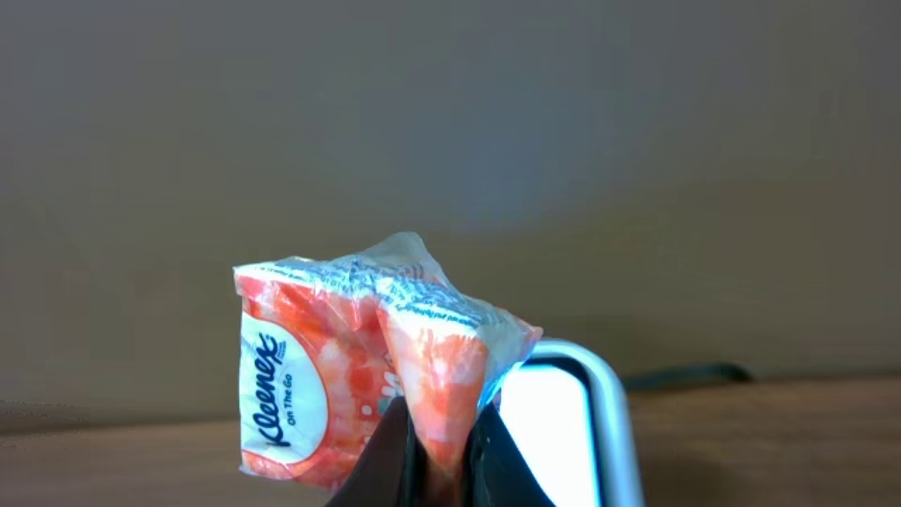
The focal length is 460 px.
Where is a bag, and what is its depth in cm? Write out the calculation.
Location: (363, 333)
Edge pixels: (240, 374), (534, 344)
Size in pixels = √((534 − 240)² + (374 − 344)²) = 296 px
Actual size ≈ 6.8 cm
Distance = focal length × actual size / size in pixels = 460 × 6.8 / 296 = 10.6 cm
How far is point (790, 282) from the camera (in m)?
0.22
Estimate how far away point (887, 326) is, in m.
0.23
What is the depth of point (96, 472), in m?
0.31
